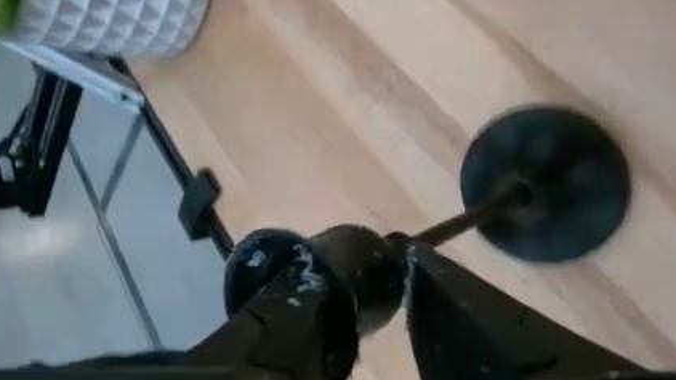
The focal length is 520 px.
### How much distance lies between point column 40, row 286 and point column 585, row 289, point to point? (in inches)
~113.7 in

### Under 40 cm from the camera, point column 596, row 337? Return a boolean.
True

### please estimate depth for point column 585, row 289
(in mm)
~229 mm

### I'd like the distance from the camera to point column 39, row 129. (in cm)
~58.9 cm

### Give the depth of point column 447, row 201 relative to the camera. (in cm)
~27.0 cm

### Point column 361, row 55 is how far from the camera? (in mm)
~297 mm

